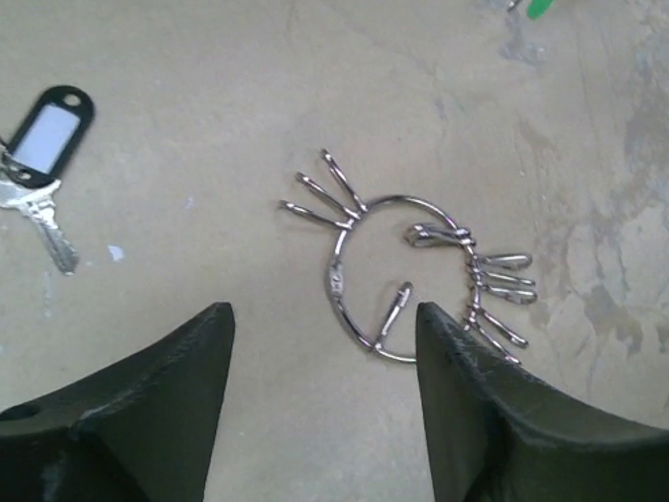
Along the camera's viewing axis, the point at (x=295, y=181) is 0.255 metres out.
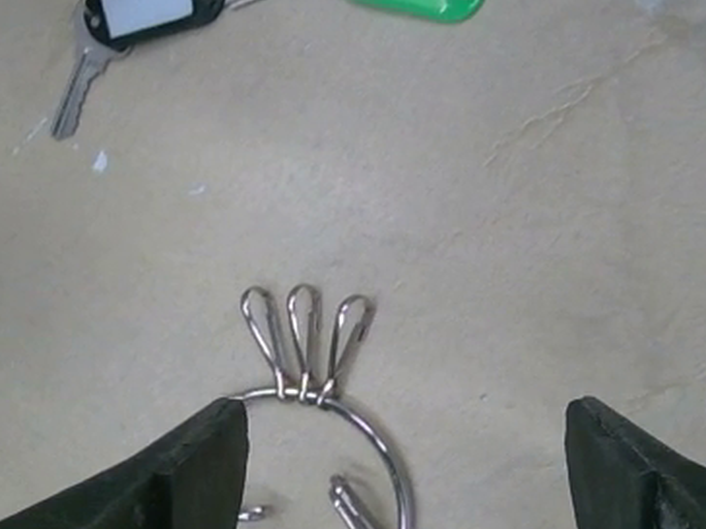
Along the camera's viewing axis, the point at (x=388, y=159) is 0.244 metres out.
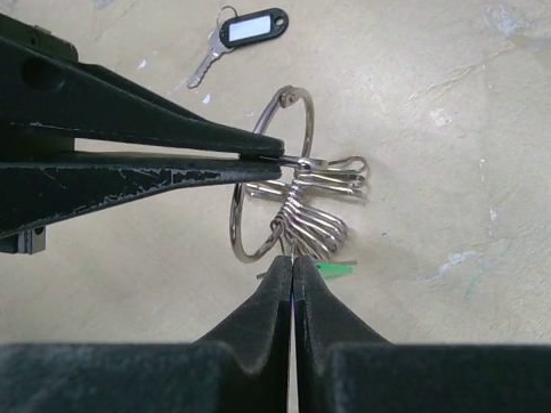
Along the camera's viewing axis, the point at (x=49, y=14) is 0.405 metres out.
